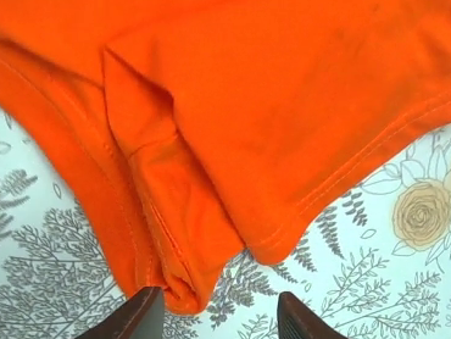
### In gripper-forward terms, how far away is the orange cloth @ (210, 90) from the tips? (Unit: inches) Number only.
3.7

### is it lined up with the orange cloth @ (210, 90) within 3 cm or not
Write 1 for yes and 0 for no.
1

